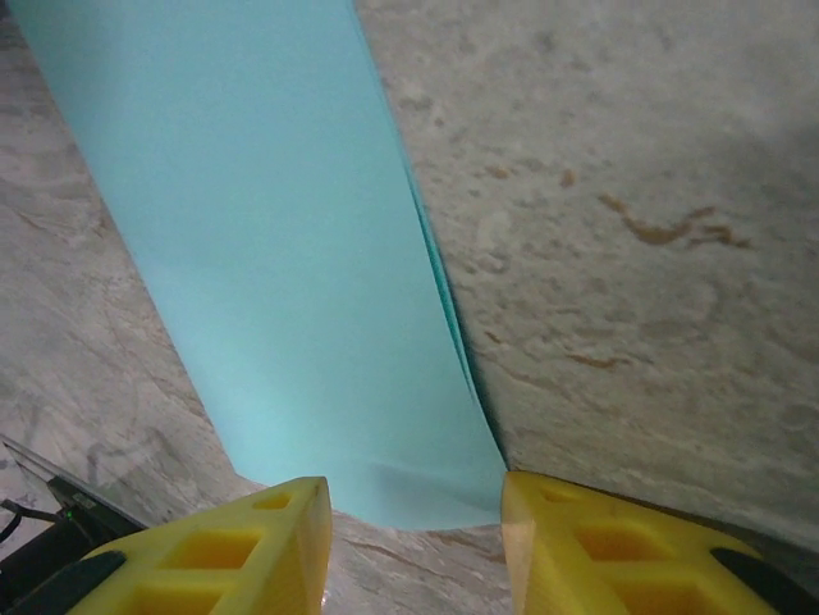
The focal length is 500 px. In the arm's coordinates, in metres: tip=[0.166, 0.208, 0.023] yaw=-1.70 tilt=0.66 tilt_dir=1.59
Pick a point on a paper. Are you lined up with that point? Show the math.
Paper: pixel (232, 124)
Where the gripper would land, going straight down: (448, 462)
Offset right in the image ≈ -0.048 m
Offset up in the image ≈ 0.061 m
Image right, in the arm's axes = (cos(yaw), sin(yaw)) = (cos(-1.70), sin(-1.70)) = (-0.129, -0.992)
Image up, in the arm's axes = (-sin(yaw), cos(yaw)) = (0.992, -0.129)
Move = offset right · image right + offset up · image up = -0.048 · (-0.129, -0.992) + 0.061 · (0.992, -0.129) = (0.067, 0.040) m
Target = tip + move = (0.166, 0.208) + (0.067, 0.040) = (0.233, 0.248) m
Length of the move = √(0.067² + 0.040²) = 0.078 m
Lined up (within 0.02 m)? 0.078 ≥ 0.02, so no
